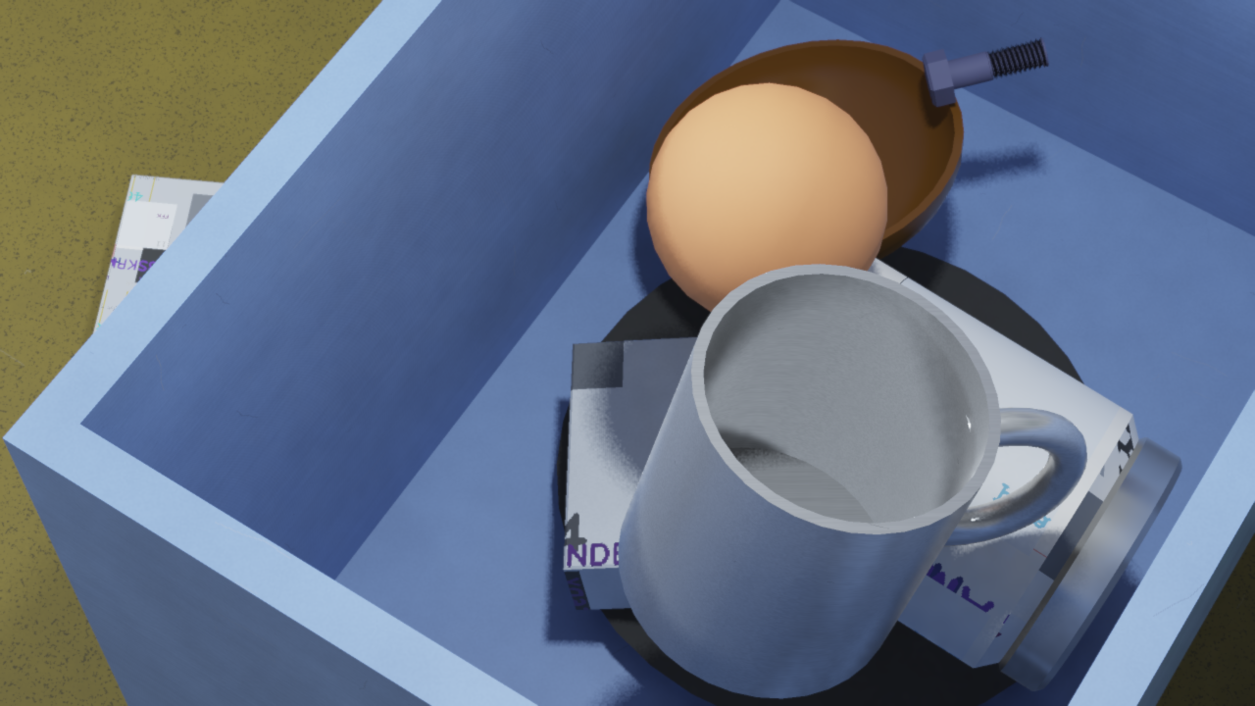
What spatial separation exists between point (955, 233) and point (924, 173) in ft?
0.21

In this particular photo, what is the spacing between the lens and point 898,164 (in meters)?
0.83

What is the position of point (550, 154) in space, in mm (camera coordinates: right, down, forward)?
(-25, -64, 789)

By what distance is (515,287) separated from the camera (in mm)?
823

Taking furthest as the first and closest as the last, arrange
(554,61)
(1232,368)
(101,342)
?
(1232,368)
(554,61)
(101,342)

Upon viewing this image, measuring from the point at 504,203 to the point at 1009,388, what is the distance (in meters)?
0.18

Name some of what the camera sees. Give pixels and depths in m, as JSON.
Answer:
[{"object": "mug", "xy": [831, 441], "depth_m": 0.676}]

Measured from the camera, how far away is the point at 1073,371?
83.1 cm

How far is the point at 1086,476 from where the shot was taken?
68.3cm

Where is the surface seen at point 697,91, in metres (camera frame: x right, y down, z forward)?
(0.024, -0.089, 0.840)

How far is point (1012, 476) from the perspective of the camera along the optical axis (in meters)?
0.68

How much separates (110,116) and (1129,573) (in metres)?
0.40

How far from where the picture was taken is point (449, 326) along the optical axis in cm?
78.5

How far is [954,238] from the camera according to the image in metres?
0.88

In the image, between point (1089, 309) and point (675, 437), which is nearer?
point (675, 437)

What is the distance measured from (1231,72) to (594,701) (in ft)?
0.97

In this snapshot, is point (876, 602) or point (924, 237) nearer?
point (876, 602)

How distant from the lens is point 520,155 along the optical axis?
2.510ft
